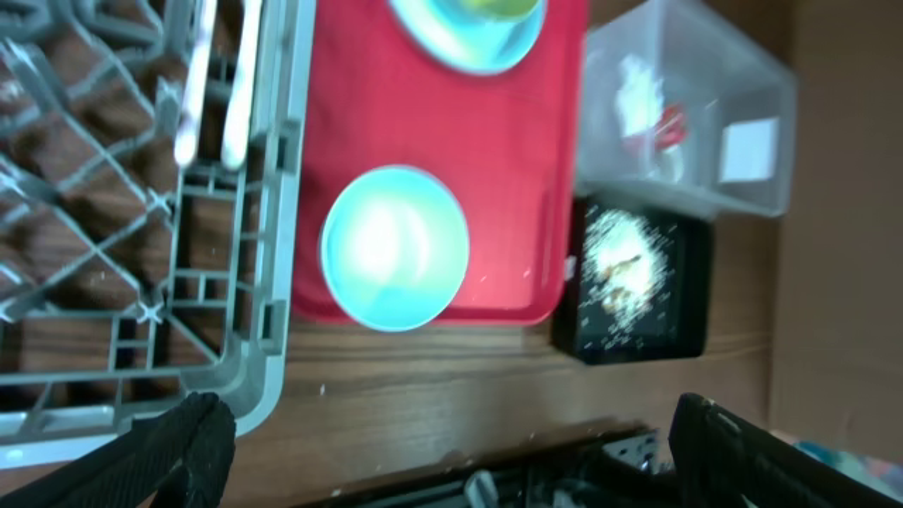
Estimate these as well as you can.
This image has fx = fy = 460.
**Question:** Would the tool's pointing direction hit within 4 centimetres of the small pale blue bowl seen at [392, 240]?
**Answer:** no

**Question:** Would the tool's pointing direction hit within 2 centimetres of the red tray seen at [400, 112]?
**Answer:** no

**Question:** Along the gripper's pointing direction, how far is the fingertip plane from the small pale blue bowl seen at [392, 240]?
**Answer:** 26.2 centimetres

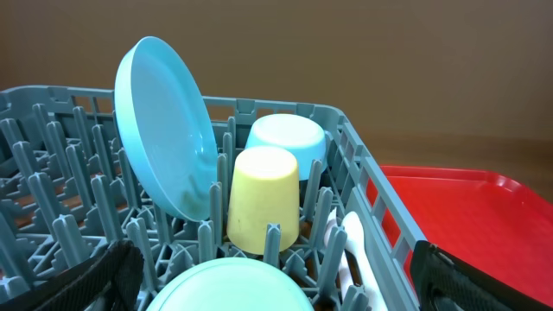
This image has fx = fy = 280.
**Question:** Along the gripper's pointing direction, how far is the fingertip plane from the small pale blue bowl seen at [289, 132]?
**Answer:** 25.8 centimetres

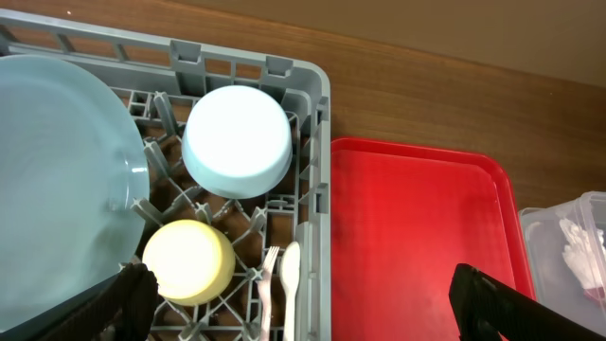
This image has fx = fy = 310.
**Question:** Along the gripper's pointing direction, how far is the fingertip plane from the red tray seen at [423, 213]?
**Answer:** 27.3 centimetres

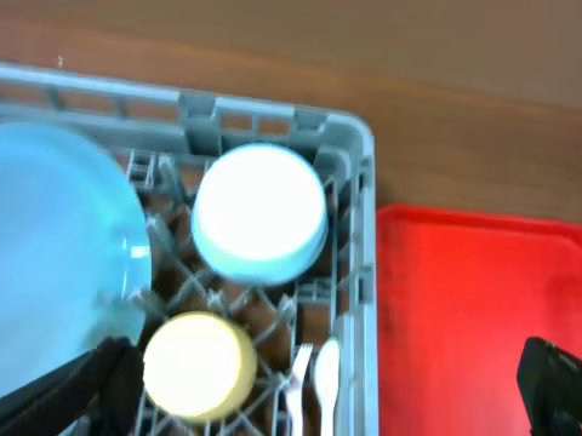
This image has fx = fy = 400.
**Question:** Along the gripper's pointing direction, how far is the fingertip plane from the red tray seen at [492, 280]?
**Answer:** 27.4 centimetres

